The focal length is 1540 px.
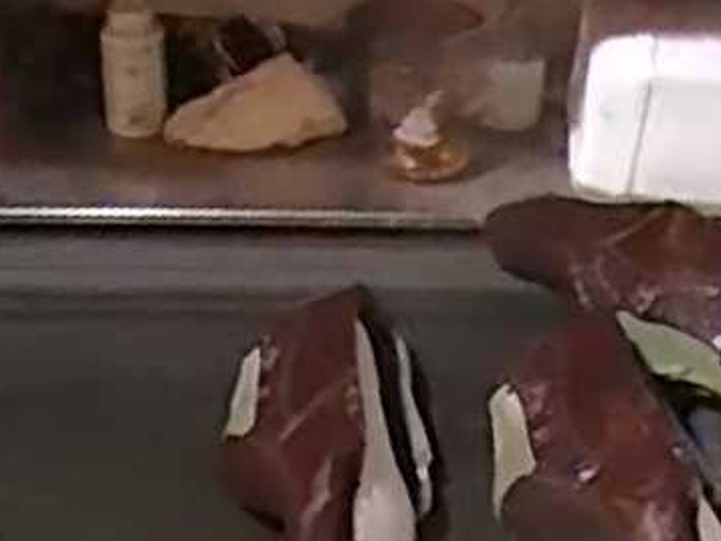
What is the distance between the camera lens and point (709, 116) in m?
1.066

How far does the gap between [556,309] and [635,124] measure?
0.499 feet

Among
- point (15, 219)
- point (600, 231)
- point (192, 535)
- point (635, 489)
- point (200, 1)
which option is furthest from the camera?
point (200, 1)

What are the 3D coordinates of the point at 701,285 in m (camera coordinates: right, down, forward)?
(0.199, 0.009, 0.914)

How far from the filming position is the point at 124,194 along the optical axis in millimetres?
1112

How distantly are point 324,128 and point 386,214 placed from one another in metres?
0.098

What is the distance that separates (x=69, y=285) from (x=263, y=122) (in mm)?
207

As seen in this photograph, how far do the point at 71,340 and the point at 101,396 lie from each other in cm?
8.9

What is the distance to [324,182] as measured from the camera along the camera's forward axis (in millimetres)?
1136

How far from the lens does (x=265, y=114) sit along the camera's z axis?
1156 millimetres

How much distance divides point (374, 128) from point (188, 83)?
6.07 inches

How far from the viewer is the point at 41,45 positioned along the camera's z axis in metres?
1.210

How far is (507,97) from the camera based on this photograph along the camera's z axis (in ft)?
3.880

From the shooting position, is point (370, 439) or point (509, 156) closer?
point (370, 439)

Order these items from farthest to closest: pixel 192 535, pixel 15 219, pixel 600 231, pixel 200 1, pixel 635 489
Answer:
pixel 200 1 → pixel 15 219 → pixel 600 231 → pixel 192 535 → pixel 635 489

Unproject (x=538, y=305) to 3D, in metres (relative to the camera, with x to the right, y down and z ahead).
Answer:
(0.117, 0.023, 1.021)

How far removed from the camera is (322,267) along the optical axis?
3.544 feet

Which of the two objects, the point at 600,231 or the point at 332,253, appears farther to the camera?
the point at 332,253

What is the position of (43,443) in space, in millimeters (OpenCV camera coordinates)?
(-193, 105, 926)

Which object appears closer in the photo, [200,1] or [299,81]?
[299,81]

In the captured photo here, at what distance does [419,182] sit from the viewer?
3.768 feet

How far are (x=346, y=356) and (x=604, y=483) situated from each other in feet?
0.513

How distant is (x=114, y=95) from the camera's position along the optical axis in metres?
1.169
